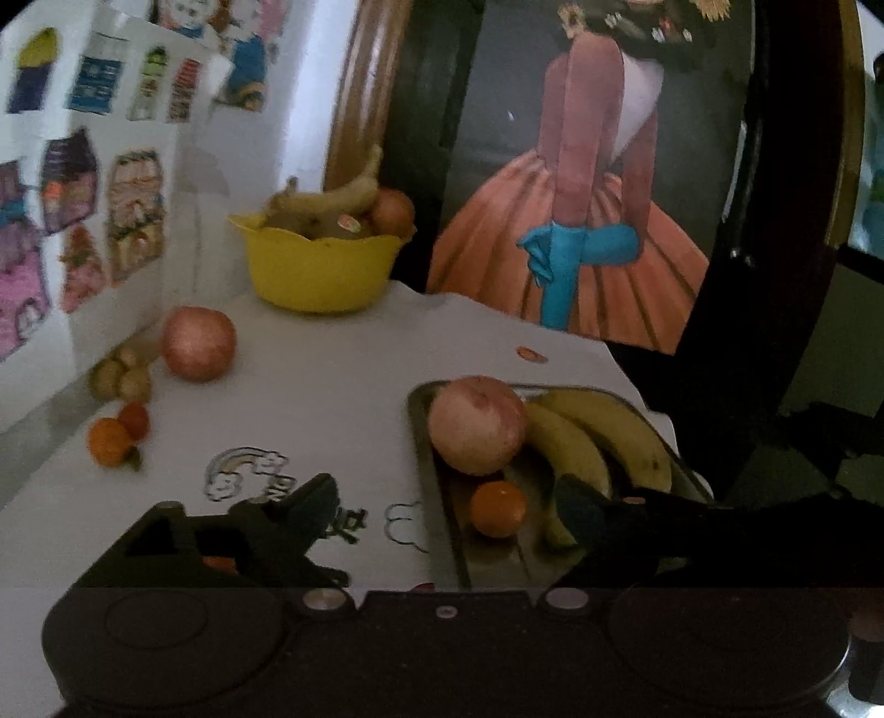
Question: Shifting the apple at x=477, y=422 which way, left or right in the camera view, would widen the horizontal gap between it and the banana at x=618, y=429?
Answer: left

Question: With a barrier placed midway between the apple and the banana, which side of it in the image, right or left, would the arm reach to grab the apple?
Answer: left

